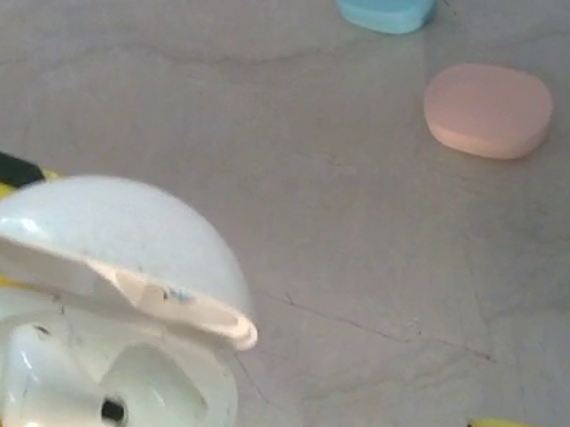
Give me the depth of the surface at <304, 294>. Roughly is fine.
approx. 0.32 m

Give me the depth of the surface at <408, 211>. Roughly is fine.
approx. 0.32 m

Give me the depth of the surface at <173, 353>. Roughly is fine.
approx. 0.09 m

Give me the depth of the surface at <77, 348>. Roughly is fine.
approx. 0.09 m

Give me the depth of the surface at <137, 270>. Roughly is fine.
approx. 0.08 m

